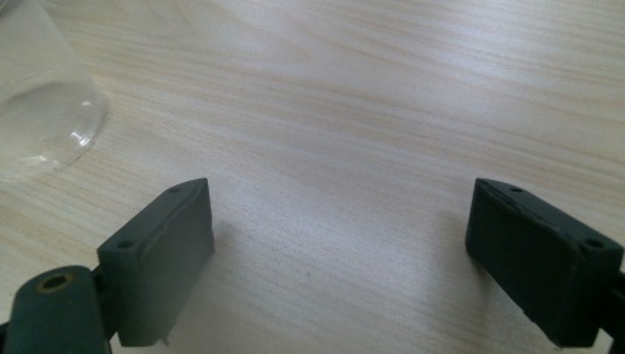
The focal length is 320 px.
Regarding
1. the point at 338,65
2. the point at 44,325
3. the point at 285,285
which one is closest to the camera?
the point at 44,325

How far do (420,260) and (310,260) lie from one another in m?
0.035

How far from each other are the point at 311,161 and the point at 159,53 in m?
0.092

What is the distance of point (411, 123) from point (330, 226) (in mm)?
55

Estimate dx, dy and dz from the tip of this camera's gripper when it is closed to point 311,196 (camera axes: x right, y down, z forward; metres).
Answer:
(-0.009, 0.001, 0.000)

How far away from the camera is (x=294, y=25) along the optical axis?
0.512ft

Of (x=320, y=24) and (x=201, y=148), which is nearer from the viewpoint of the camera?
(x=201, y=148)

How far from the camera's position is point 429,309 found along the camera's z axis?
95 millimetres

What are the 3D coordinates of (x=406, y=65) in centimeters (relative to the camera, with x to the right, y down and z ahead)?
(4.2, -5.0, 14.3)

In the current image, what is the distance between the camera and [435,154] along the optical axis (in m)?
0.121

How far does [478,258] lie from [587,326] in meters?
0.035

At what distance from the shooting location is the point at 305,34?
15.3cm

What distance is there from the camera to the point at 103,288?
0.061 metres

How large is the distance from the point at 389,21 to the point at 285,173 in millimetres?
98

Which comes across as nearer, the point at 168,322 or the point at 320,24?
the point at 168,322

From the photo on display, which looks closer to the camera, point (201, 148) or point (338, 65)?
point (201, 148)

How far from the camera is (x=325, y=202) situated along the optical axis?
11.2cm

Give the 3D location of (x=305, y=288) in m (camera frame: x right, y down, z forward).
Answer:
(-0.002, 0.034, 0.098)

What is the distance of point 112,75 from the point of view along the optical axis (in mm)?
141

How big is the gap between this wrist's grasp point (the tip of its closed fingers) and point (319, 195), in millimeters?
6

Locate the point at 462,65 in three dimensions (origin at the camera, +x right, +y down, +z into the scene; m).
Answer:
(0.067, -0.050, 0.143)

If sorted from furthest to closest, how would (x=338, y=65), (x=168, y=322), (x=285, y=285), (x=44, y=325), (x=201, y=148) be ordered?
(x=338, y=65)
(x=201, y=148)
(x=285, y=285)
(x=168, y=322)
(x=44, y=325)

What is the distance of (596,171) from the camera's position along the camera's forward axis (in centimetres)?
11.7

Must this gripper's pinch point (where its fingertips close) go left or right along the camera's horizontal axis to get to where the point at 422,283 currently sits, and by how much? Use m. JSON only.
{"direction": "right", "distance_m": 0.025}

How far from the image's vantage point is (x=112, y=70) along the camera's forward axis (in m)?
0.143

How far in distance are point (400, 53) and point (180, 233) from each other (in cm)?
12.3

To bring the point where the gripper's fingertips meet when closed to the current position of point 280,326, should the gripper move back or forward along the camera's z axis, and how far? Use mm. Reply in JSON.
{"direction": "back", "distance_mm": 19}
